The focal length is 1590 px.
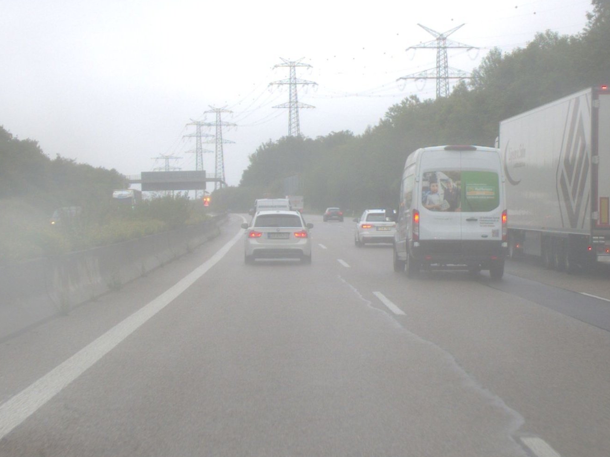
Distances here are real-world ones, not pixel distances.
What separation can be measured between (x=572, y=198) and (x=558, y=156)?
0.89m

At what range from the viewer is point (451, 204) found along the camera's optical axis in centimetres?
3133

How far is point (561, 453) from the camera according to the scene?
9.99 meters

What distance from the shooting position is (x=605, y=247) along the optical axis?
3192cm

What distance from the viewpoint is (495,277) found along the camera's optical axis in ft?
104

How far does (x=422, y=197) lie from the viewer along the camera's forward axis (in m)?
31.8

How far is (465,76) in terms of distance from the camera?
105 ft

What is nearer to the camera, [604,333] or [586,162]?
[604,333]

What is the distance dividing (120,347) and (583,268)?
54.6 feet

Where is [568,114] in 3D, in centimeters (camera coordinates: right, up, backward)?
(531, 229, -3206)

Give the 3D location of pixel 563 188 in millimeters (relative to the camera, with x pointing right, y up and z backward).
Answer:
(5207, 810, -32156)

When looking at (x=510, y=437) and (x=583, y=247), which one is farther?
(x=583, y=247)

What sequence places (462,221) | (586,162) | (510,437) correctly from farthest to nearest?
(586,162) > (462,221) > (510,437)

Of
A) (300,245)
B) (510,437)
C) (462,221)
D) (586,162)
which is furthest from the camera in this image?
(300,245)

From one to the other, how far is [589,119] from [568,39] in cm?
164

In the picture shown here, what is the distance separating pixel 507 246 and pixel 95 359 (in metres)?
16.7

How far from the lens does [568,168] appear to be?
105 ft

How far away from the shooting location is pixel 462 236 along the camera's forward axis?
102 feet

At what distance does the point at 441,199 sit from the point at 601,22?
475 cm

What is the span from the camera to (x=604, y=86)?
31906 millimetres

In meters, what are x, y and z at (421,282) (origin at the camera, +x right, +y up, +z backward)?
(2.30, -1.05, -31.44)

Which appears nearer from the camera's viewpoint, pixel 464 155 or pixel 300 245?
pixel 464 155

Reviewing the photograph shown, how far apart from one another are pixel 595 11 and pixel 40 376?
20.1m
